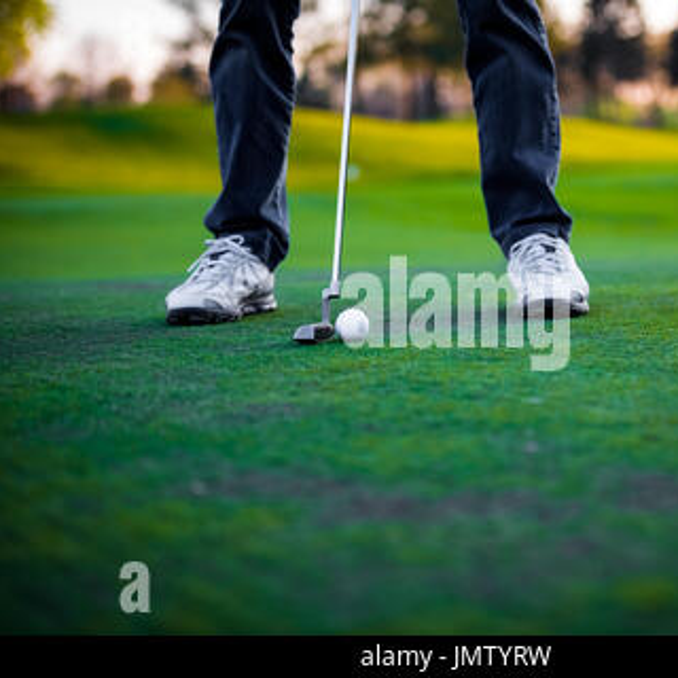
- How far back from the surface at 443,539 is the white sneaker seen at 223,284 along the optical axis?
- Around 2.6 ft
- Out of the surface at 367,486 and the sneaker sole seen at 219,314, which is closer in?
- The surface at 367,486
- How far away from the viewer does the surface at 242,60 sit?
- Around 6.8 ft
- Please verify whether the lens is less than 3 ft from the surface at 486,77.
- No
